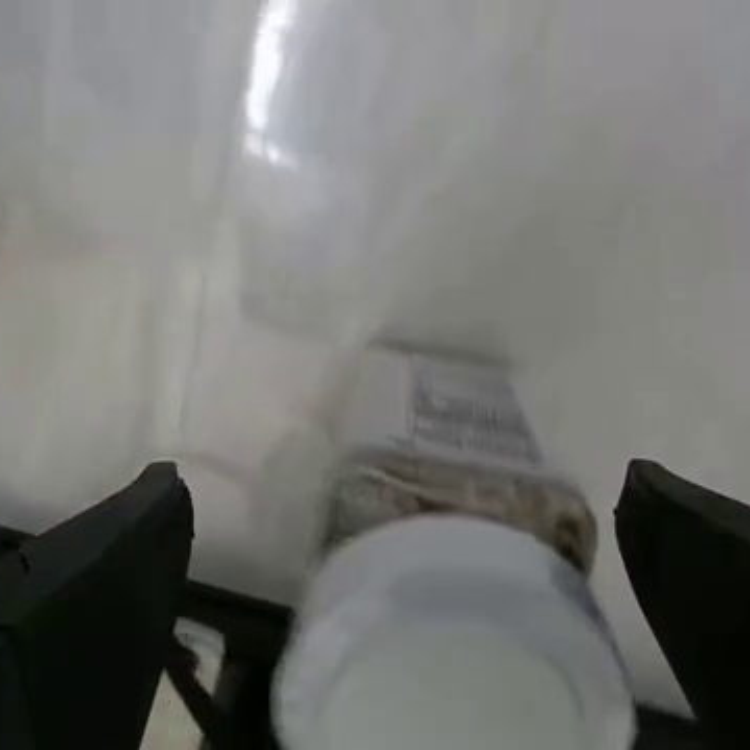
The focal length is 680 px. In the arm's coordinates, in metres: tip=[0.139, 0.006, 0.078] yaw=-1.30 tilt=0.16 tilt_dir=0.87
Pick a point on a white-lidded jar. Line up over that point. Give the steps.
White-lidded jar: pixel (451, 594)
Spot straight below the gripper: (404, 499)
Gap right in the picture ≈ 0.005 m
Gap up in the picture ≈ 0.004 m
Picture right, in the arm's axes = (cos(yaw), sin(yaw)) = (cos(-1.30), sin(-1.30)) = (0.267, -0.964)
Picture up, in the arm's axes = (-sin(yaw), cos(yaw)) = (0.964, 0.267)
Move = gap right × picture right + gap up × picture up = 0.005 × (0.267, -0.964) + 0.004 × (0.964, 0.267) = (0.005, -0.004) m
Goal = tip + move = (0.139, 0.006) + (0.005, -0.004) = (0.144, 0.002) m
Distance to move = √(0.005² + (-0.004)²) = 0.006 m
Lined up before moving (within 0.02 m)? 0.006 < 0.02, so yes
